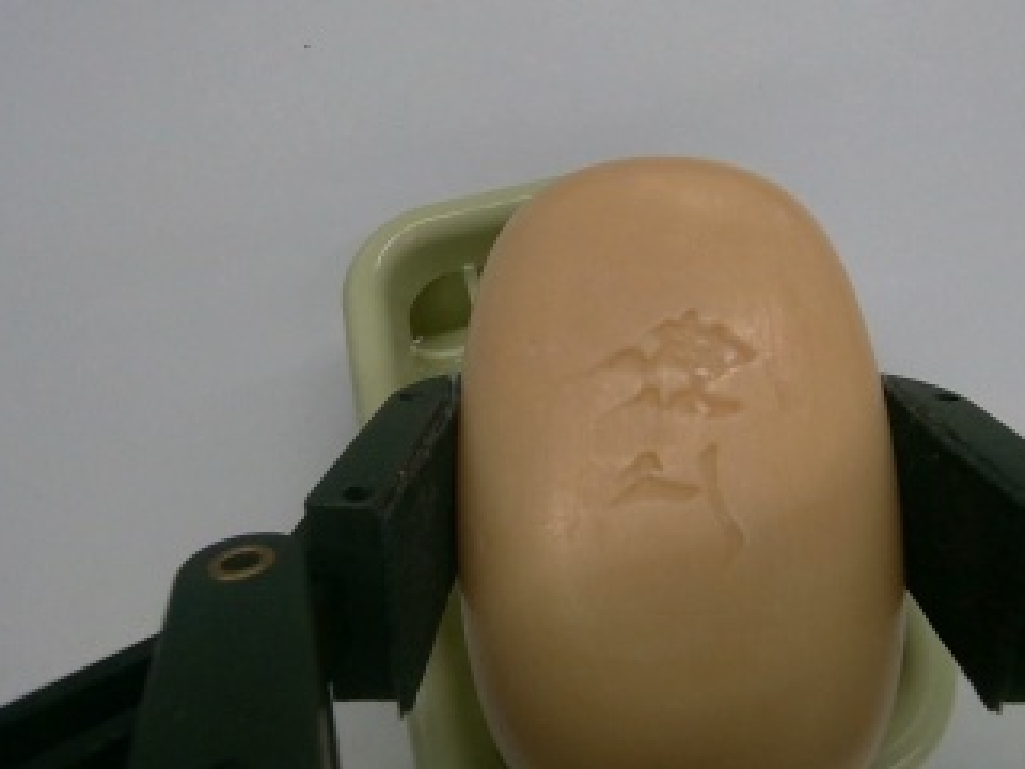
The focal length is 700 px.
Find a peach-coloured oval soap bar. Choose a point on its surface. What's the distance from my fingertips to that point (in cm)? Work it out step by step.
Where the fingertips would meet: at (655, 431), depth ≈ 11.4 cm
Peach-coloured oval soap bar: at (683, 543), depth ≈ 7.3 cm
Ahead = object depth - fingertip depth = 7.3 - 11.4 = -4.1 cm
Right of the fingertips ≈ 0.0 cm
Down from the fingertips ≈ 0.9 cm
Distance = sqrt(ahead^2 + right^2 + down^2) = sqrt((-4.1)^2 + 0.0^2 + 0.9^2) = 4.2 cm
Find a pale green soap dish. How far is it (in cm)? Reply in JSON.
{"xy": [418, 264], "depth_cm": 14.3}
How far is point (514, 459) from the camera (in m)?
0.08
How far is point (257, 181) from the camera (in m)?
0.19
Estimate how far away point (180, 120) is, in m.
0.20
